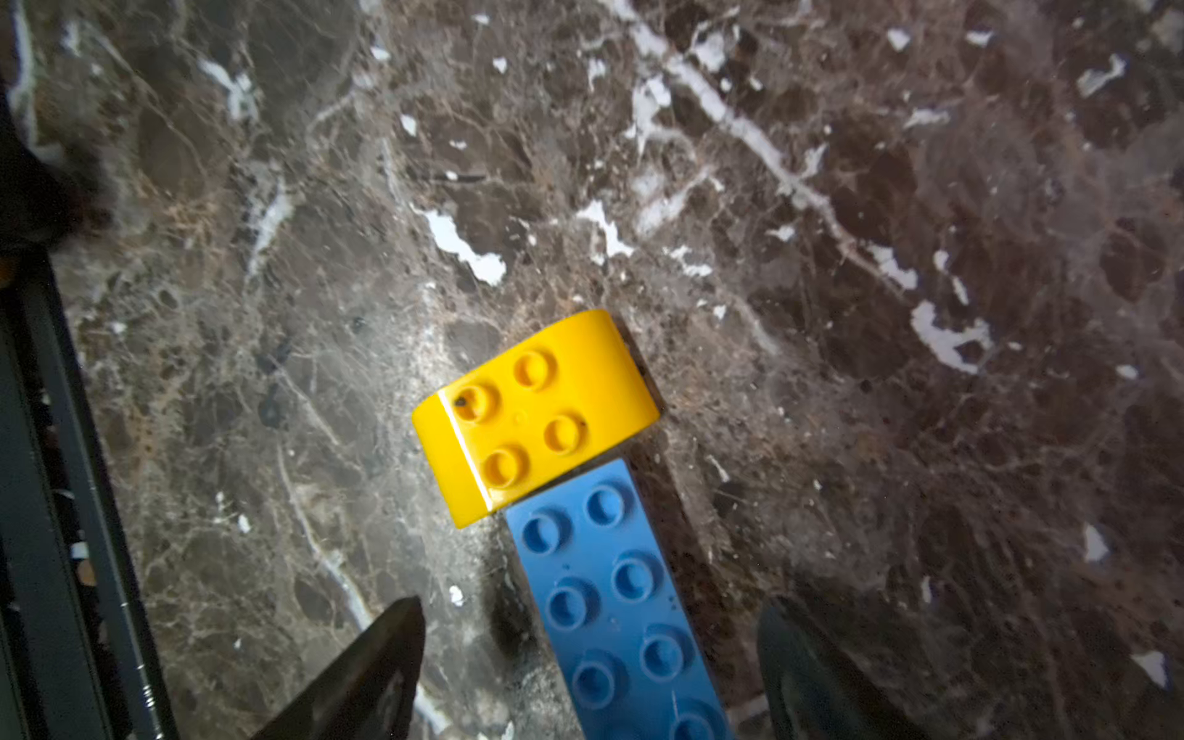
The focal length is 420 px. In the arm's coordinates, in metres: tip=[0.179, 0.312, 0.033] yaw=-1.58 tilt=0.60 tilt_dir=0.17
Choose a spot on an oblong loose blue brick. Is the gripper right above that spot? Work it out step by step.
Oblong loose blue brick: at (615, 596)
Going straight down, the gripper lands at: (582, 620)
Offset right in the picture ≈ 0.007 m
Offset up in the picture ≈ 0.005 m
Picture right, in the arm's axes = (cos(yaw), sin(yaw)) = (cos(-1.58), sin(-1.58)) = (-0.009, -1.000)
Picture up, in the arm's axes = (-sin(yaw), cos(yaw)) = (1.000, -0.009)
Move = offset right · picture right + offset up · picture up = 0.007 · (-0.009, -1.000) + 0.005 · (1.000, -0.009) = (0.005, -0.007) m
New position = tip + move = (0.179, 0.312) + (0.005, -0.007) = (0.184, 0.305) m
Length of the move = √(0.005² + (-0.007)²) = 0.009 m
Lined up (within 0.02 m)? 0.009 < 0.02, so yes
